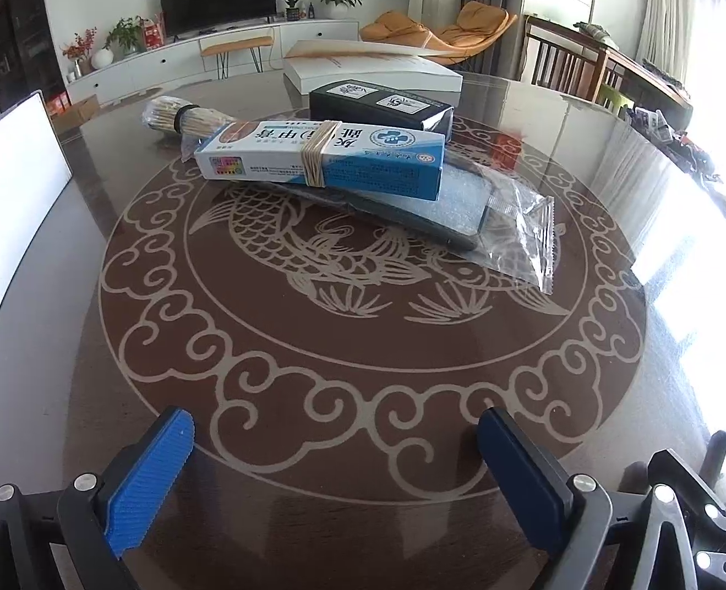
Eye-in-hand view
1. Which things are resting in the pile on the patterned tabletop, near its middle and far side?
Blue-and-white box, black box, clear plastic packet, white flat box, bundle of thin sticks
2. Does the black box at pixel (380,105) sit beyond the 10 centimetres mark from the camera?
yes
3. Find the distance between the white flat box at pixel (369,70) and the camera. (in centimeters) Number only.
33.8
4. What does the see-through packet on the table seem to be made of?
It seems to be made of clear, thin plastic.
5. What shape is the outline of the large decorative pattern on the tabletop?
Round
